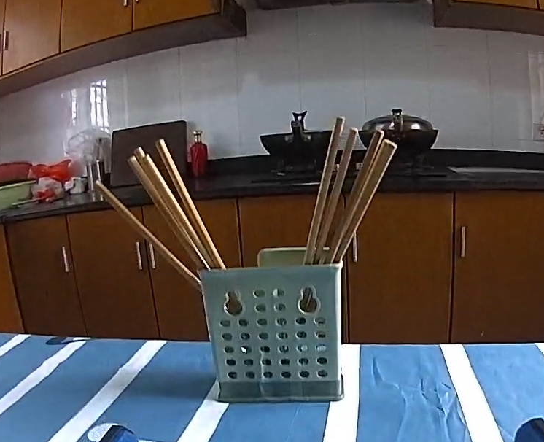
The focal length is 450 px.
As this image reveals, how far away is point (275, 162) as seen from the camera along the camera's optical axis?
6.922 ft

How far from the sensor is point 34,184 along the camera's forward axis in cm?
219.5

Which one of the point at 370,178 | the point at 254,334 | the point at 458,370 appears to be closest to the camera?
the point at 370,178

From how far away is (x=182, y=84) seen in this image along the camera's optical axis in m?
2.158

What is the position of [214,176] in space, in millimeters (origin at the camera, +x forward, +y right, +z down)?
(2028, -263, -203)

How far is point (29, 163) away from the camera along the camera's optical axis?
222.8 centimetres

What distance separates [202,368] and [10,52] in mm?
2181

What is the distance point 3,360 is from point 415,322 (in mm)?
1353

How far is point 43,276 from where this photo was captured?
1808mm

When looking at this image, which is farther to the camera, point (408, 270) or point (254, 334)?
point (408, 270)

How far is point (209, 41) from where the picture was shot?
2.102 m

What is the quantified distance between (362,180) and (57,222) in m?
1.696

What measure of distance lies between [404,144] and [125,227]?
3.615 feet

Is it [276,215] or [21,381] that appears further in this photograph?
[276,215]

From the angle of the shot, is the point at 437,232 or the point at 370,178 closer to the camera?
the point at 370,178

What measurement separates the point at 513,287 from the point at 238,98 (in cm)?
147.5

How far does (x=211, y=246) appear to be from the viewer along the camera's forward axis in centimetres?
39.9

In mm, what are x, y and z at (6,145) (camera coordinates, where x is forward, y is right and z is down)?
(2428, -1646, -528)

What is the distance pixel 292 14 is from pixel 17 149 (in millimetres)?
1744

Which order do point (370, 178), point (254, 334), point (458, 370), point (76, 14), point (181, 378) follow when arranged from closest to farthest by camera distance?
point (370, 178), point (254, 334), point (458, 370), point (181, 378), point (76, 14)

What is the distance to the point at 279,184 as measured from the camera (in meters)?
1.543

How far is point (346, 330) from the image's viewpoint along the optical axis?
1.589 meters

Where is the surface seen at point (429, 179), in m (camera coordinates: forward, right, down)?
(1.494, 0.540, -0.157)
